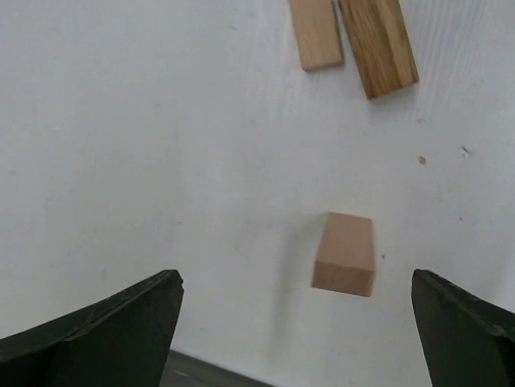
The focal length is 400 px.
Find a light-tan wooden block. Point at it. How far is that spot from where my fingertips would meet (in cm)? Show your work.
Where the fingertips would meet: at (293, 278), depth ≈ 14.9 cm
Light-tan wooden block: at (322, 45), depth ≈ 22.7 cm
Ahead = object depth - fingertip depth = 22.7 - 14.9 = 7.8 cm
Right of the fingertips ≈ 1.4 cm
Down from the fingertips ≈ -12.4 cm
Straight-line distance = sqrt(ahead^2 + right^2 + down^2) = sqrt(7.8^2 + 1.4^2 + (-12.4)^2) = 14.7 cm
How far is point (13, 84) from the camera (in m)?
0.269
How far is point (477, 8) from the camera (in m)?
0.223
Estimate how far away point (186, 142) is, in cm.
26.9
